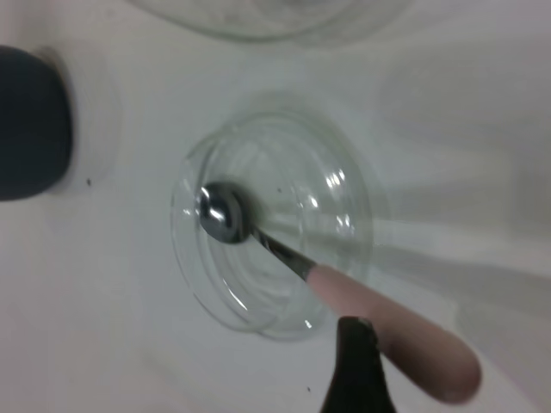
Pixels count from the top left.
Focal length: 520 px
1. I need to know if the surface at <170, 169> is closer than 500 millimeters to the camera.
yes
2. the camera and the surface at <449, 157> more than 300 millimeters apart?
no
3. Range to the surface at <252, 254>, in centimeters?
around 22.3 centimeters
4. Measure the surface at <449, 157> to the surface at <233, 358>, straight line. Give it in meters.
around 0.136 meters
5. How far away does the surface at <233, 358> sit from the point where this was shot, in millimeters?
around 240 millimeters
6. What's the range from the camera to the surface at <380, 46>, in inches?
around 6.7 inches
